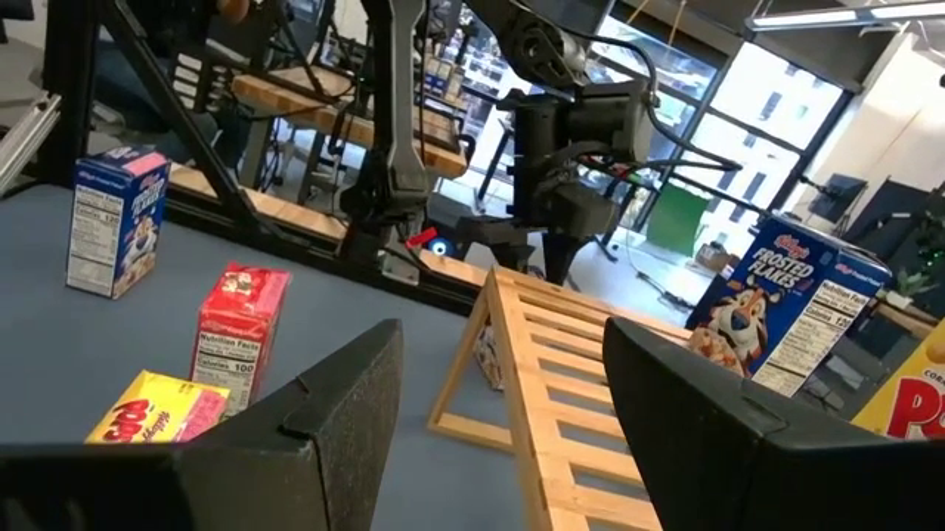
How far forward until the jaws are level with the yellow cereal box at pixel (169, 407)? The along-axis distance from the fingertips to the yellow cereal box at pixel (169, 407) works out to 7.9 centimetres.
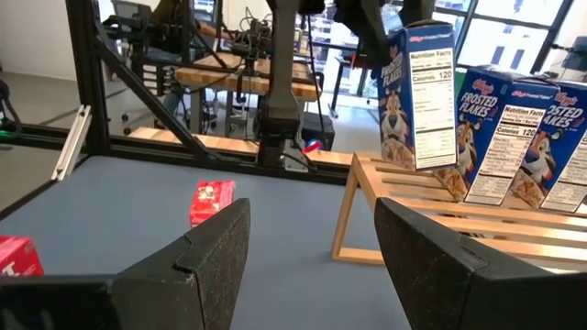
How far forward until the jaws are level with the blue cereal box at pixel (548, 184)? The along-axis distance from the fingertips to the blue cereal box at pixel (548, 184) works out to 17.5 centimetres.
